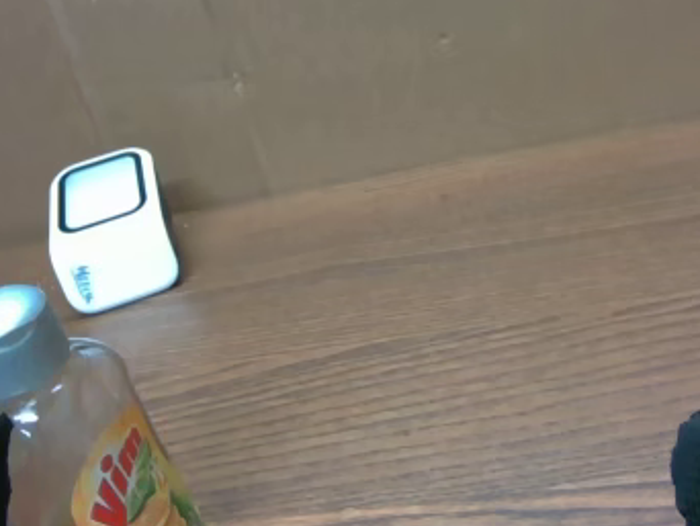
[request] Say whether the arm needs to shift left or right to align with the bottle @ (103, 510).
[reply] Left.
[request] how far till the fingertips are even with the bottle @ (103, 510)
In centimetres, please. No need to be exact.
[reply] About 9 cm.
